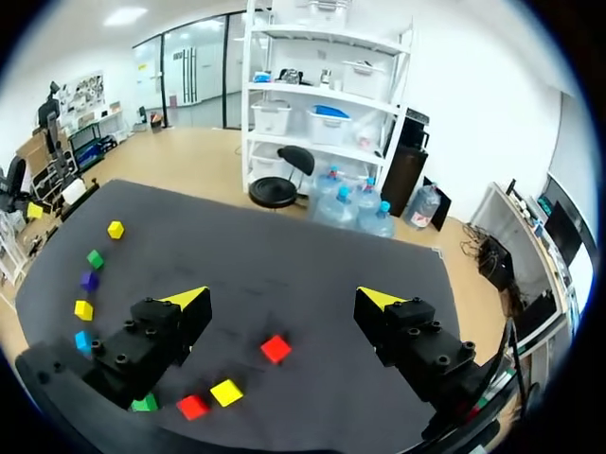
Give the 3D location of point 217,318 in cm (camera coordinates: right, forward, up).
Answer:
(-11.7, 28.2, -16.0)

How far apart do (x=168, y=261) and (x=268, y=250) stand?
0.213 m

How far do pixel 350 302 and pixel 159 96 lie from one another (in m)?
4.561

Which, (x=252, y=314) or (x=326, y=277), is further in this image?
(x=326, y=277)

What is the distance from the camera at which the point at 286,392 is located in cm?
20.4

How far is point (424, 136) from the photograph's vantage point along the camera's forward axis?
1.333 meters

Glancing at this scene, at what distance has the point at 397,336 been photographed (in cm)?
6.1

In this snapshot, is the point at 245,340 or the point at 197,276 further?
the point at 197,276

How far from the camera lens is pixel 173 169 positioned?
207.3cm

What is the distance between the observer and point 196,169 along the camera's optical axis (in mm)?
2095

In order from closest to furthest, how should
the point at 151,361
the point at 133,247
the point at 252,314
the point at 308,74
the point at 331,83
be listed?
the point at 151,361 → the point at 252,314 → the point at 133,247 → the point at 331,83 → the point at 308,74

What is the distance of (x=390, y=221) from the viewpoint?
3.631ft

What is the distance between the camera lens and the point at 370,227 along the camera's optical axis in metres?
1.102

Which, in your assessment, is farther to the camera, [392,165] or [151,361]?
[392,165]

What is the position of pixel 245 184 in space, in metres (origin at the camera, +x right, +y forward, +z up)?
(-0.398, 1.768, 0.319)

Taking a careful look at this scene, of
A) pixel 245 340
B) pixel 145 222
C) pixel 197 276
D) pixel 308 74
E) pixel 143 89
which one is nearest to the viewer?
pixel 245 340

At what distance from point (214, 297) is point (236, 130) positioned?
3418 millimetres

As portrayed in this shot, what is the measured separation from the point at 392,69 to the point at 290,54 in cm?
90.2

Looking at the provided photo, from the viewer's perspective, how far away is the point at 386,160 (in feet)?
4.267

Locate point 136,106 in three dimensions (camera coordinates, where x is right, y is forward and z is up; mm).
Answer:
(-3428, 2944, 2558)

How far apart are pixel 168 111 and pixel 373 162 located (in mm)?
3958

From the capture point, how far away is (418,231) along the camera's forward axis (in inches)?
63.06

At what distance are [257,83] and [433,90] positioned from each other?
1.490 metres
